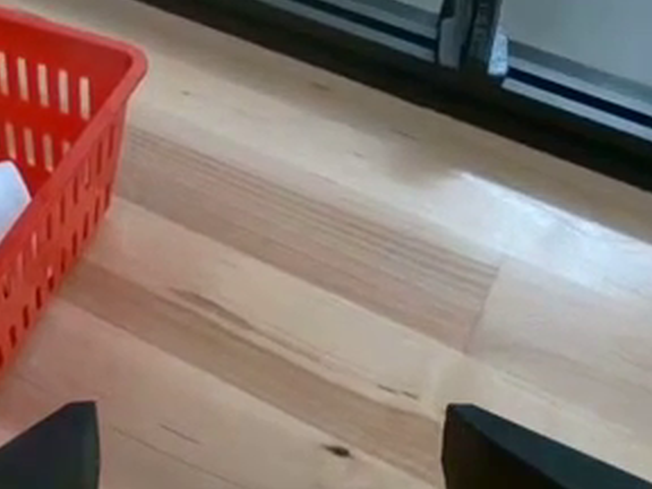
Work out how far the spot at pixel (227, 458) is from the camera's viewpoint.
19.4 cm.
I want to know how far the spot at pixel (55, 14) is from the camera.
29.7 cm.
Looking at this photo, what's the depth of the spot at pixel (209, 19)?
30.3 cm.
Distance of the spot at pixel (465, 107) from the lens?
28.7 cm.
